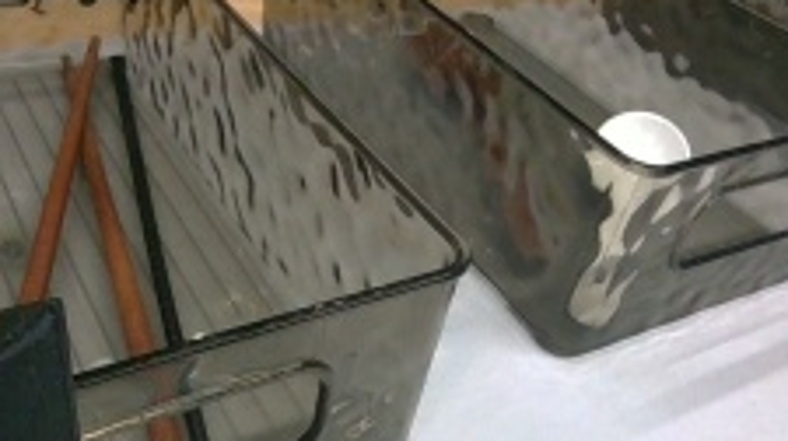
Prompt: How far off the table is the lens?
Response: 18 cm

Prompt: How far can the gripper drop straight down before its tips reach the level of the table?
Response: 10 cm

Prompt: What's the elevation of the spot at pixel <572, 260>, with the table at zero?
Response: 4 cm

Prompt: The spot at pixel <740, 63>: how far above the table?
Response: 6 cm

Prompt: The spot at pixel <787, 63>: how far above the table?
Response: 7 cm

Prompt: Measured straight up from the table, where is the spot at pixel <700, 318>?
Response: 0 cm

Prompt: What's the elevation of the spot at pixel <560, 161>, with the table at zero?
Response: 6 cm

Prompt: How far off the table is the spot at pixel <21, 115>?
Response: 0 cm

